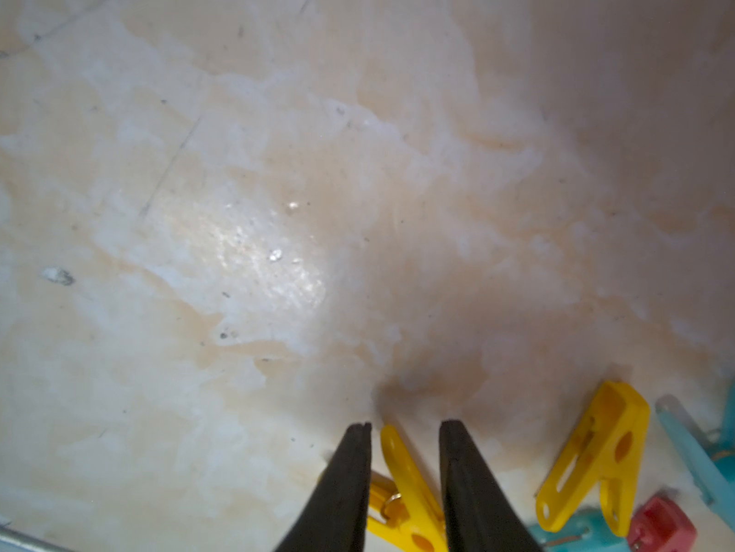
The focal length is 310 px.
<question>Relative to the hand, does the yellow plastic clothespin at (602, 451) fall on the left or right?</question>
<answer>Easy: right.</answer>
